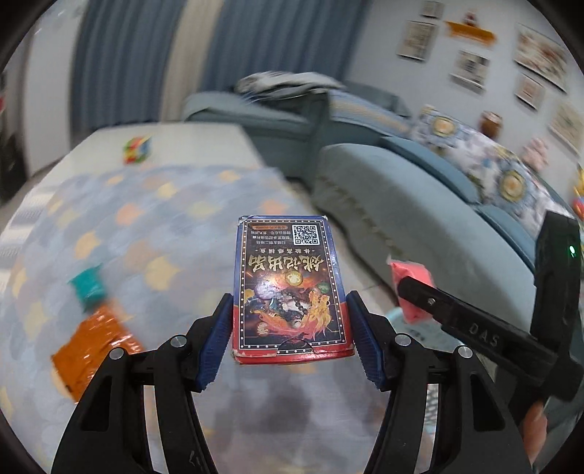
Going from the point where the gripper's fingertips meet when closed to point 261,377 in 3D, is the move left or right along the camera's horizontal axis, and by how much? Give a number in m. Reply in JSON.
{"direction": "left", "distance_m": 0.030}

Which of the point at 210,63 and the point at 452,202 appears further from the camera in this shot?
the point at 210,63

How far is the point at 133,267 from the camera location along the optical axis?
24.1 cm

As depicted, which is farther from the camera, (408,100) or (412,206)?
(408,100)

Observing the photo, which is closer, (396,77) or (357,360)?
(357,360)

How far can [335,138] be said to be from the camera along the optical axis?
3.580 ft

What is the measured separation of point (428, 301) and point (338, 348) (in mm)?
75

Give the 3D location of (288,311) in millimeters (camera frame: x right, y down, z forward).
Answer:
(-2, 34, 106)

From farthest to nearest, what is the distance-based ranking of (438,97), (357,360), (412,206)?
(438,97) → (412,206) → (357,360)

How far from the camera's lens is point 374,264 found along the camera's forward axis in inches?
35.57

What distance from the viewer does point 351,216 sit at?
101.5 centimetres

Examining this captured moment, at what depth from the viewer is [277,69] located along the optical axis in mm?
1682

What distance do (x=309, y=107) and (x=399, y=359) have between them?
4.659 ft

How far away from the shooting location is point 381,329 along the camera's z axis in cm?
8.3

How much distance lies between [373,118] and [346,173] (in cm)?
43.2

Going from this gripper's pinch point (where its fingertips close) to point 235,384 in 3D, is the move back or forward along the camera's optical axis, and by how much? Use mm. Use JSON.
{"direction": "forward", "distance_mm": 48}

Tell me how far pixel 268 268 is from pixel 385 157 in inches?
40.95

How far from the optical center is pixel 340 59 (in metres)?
1.782

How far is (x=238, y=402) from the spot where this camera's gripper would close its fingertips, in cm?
12.8

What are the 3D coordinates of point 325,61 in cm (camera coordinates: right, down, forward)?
(34.8, -188.5, 177.3)

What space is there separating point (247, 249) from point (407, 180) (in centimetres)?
86.9

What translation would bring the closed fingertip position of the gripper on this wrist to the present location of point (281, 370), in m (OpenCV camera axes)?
(-0.011, 0.096, 0.071)

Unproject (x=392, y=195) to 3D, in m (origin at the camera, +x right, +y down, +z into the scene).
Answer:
(0.384, -0.178, 0.787)

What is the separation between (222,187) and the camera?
431 millimetres

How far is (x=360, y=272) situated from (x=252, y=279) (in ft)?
2.947

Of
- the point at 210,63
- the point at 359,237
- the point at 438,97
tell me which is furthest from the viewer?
the point at 210,63

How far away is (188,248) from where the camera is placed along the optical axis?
0.959ft
